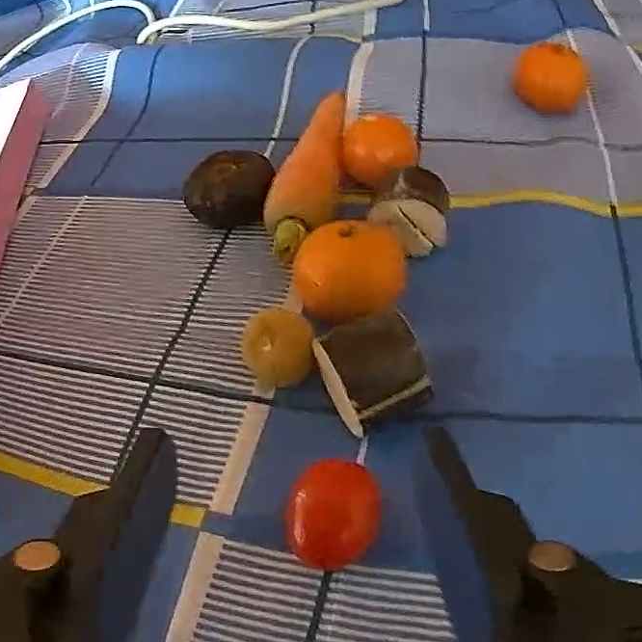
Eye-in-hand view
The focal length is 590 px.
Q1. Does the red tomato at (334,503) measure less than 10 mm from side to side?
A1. No.

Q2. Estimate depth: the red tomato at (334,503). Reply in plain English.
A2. The red tomato at (334,503) sits about 150 mm away.

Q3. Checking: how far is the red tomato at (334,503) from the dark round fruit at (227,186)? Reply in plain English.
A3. Best guess: 153 mm.

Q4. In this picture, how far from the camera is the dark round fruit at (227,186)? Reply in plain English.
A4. About 258 mm.

